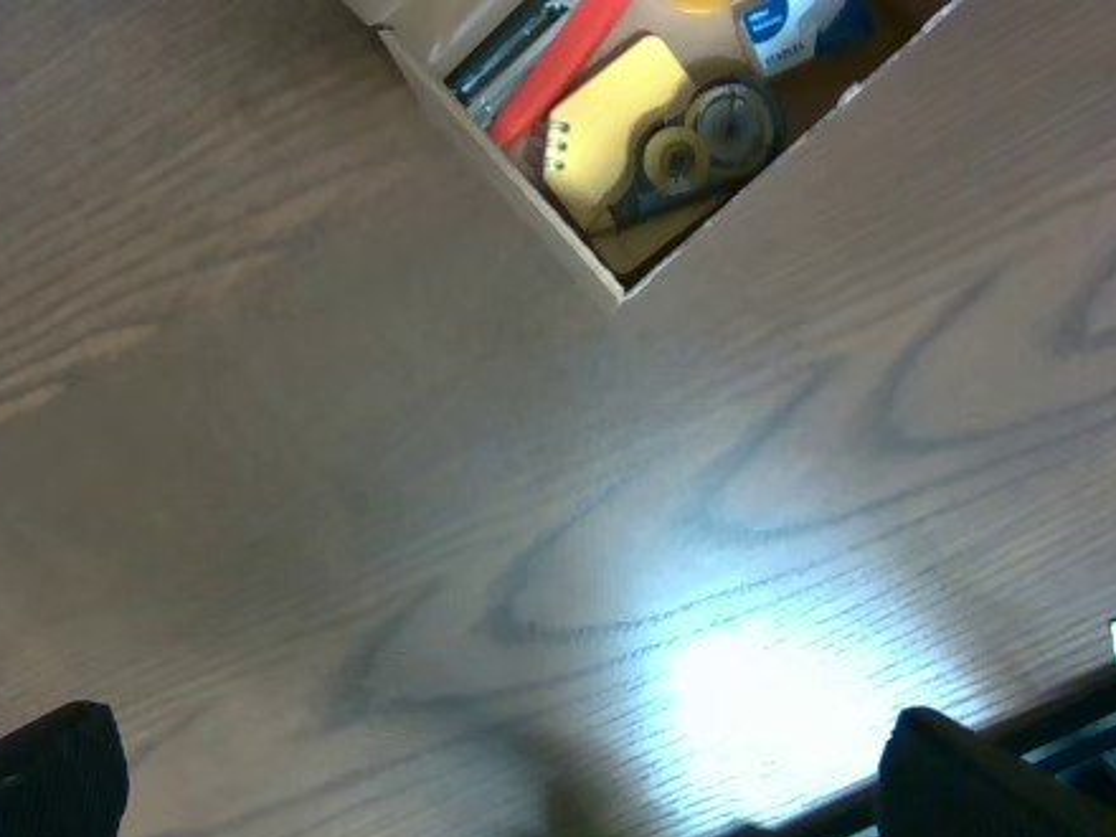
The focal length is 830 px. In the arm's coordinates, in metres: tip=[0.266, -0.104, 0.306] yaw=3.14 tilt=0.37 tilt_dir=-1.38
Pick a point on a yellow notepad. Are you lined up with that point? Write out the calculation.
Yellow notepad: at (635, 92)
Spot straight below the gripper: (537, 468)
Gap right in the image ≈ 0.042 m
Gap up in the image ≈ 0.174 m
Image right, in the arm's axes = (cos(yaw), sin(yaw)) = (cos(3.14), sin(3.14)) = (-1.000, 0.002)
Image up, in the arm's axes = (-sin(yaw), cos(yaw)) = (-0.002, -1.000)
Move = gap right · image right + gap up · image up = 0.042 · (-1.000, 0.002) + 0.174 · (-0.002, -1.000) = (-0.042, -0.174) m
New position = tip + move = (0.266, -0.104) + (-0.042, -0.174) = (0.224, -0.278) m
Length of the move = √((-0.042)² + (-0.174)²) = 0.179 m
Lined up (within 0.02 m)? 0.179 ≥ 0.02, so no
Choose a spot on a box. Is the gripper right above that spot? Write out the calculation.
Box: at (450, 36)
Spot straight below the gripper: (537, 468)
Gap right in the image ≈ -0.041 m
Gap up in the image ≈ 0.196 m
Image right, in the arm's axes = (cos(yaw), sin(yaw)) = (cos(3.14), sin(3.14)) = (-1.000, 0.002)
Image up, in the arm's axes = (-sin(yaw), cos(yaw)) = (-0.002, -1.000)
Move = gap right · image right + gap up · image up = -0.041 · (-1.000, 0.002) + 0.196 · (-0.002, -1.000) = (0.041, -0.196) m
New position = tip + move = (0.266, -0.104) + (0.041, -0.196) = (0.307, -0.300) m
Length of the move = √(0.041² + (-0.196)²) = 0.200 m
Lined up (within 0.02 m)? 0.200 ≥ 0.02, so no
